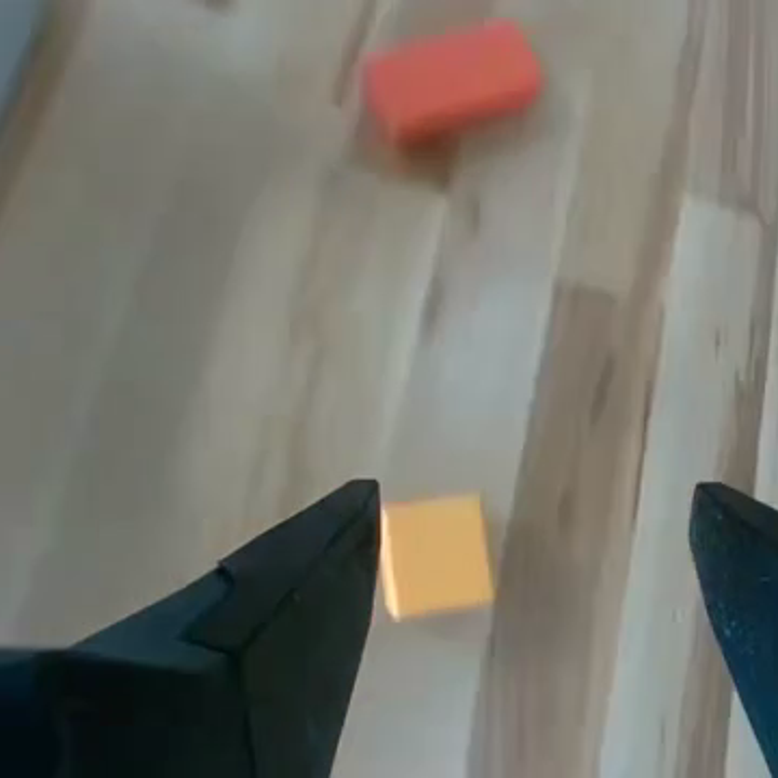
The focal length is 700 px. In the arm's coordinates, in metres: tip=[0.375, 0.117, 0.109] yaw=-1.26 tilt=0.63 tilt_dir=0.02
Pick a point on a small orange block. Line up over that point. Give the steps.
Small orange block: at (435, 554)
Where the gripper would land: (458, 543)
Offset right in the image ≈ -0.006 m
Offset up in the image ≈ -0.003 m
Image right, in the arm's axes = (cos(yaw), sin(yaw)) = (cos(-1.26), sin(-1.26)) = (0.306, -0.952)
Image up, in the arm's axes = (-sin(yaw), cos(yaw)) = (0.952, 0.306)
Move = offset right · image right + offset up · image up = -0.006 · (0.306, -0.952) + (-0.003) · (0.952, 0.306) = (-0.005, 0.005) m
Target = tip + move = (0.375, 0.117) + (-0.005, 0.005) = (0.370, 0.122) m
Distance to move = √((-0.005)² + 0.005²) = 0.007 m
Lined up before the move (within 0.02 m)? 0.007 < 0.02, so yes
